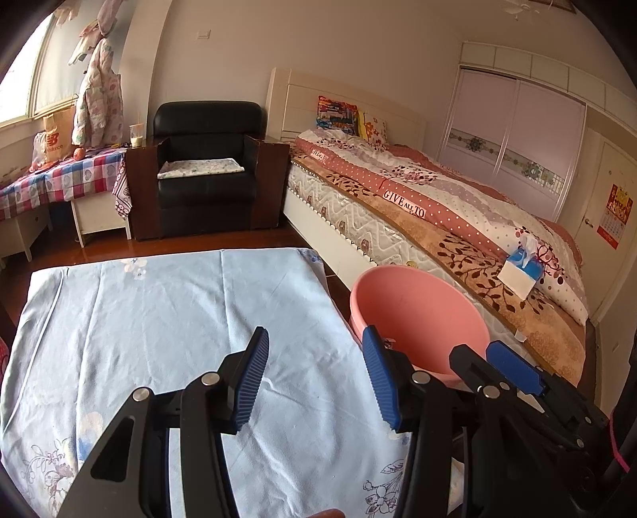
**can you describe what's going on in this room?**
it's a bedroom with a bed covered in patterned bedding, a black armchair and a table with a checked cloth by the window. in front there's a surface covered with a pale blue floral cloth, with a pink tub beside it. black gripper jaws reach in from the bottom of the view.

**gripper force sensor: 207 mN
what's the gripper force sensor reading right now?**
207 mN

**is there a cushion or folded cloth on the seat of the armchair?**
yes, there's a light patterned one on the seat.

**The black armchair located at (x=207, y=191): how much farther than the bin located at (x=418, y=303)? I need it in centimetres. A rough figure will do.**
74 cm

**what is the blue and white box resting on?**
it's resting on the bed.

